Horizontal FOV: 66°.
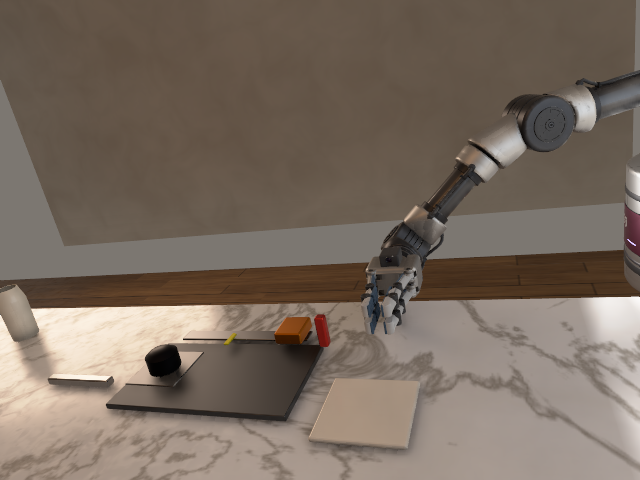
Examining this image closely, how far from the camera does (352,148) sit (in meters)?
4.235

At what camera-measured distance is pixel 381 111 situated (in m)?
4.044

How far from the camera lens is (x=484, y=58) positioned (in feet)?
12.043

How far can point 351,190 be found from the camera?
438.0cm

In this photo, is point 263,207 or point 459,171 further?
point 263,207

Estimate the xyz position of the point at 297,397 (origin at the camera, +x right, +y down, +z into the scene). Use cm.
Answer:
(-3.3, 23.3, 72.8)

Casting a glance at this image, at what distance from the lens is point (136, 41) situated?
448.1 centimetres

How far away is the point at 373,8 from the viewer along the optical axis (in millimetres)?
3776

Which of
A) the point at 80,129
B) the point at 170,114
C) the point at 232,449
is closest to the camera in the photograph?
the point at 232,449

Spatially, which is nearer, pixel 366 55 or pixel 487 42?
pixel 487 42

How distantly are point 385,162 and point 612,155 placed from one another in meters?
1.699

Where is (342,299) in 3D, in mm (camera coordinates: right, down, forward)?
(142, 374, 3098)

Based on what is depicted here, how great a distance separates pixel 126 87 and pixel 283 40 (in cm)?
167.1

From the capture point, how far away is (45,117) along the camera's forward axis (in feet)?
16.774

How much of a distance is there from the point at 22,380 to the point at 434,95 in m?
3.568

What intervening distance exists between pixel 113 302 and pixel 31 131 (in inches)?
104.21

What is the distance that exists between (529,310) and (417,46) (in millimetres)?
3372

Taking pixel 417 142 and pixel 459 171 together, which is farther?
pixel 417 142

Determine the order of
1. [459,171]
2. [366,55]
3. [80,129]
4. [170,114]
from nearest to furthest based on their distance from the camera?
1. [459,171]
2. [366,55]
3. [170,114]
4. [80,129]

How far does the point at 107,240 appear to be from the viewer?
17.982ft

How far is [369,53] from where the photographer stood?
12.814ft

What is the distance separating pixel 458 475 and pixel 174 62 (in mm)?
4560

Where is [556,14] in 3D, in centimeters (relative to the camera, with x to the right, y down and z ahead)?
(164.8, -157.2, 343.3)
